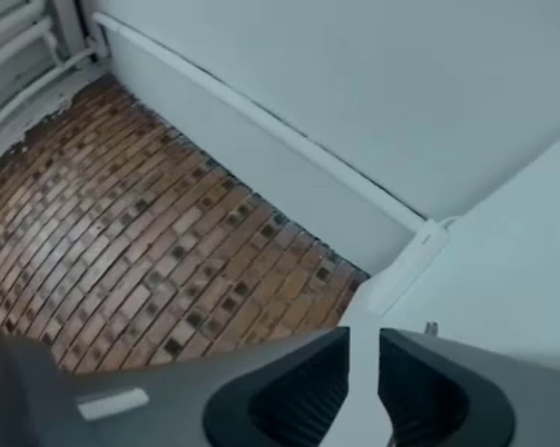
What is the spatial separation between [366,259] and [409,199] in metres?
0.341

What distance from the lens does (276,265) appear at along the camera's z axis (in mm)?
783

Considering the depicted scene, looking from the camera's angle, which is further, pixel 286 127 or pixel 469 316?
pixel 286 127

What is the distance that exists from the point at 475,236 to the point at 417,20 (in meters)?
0.303

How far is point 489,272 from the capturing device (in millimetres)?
181

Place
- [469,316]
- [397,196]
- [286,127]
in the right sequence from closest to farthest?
[469,316]
[397,196]
[286,127]

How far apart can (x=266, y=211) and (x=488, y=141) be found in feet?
2.372

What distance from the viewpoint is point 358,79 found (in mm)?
309

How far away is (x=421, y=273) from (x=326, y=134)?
0.325 metres

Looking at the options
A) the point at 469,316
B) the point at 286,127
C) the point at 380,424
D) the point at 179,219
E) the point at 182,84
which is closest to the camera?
the point at 469,316

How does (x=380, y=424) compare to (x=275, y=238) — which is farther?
(x=275, y=238)

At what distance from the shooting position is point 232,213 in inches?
33.57

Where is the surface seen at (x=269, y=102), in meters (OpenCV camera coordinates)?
(-0.035, -0.262, 0.490)

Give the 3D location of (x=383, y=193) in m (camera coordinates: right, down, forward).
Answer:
(0.201, -0.060, 0.425)

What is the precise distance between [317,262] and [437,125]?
0.603 m

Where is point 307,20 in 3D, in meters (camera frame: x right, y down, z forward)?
(0.019, -0.312, 0.294)

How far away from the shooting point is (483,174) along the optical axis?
0.258m

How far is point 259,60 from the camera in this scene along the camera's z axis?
0.421 meters

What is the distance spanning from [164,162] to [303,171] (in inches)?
24.78

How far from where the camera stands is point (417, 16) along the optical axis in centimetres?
18.7

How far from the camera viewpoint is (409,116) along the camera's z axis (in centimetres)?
29.1

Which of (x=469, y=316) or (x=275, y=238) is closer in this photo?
(x=469, y=316)

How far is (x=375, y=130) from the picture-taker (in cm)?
35.4
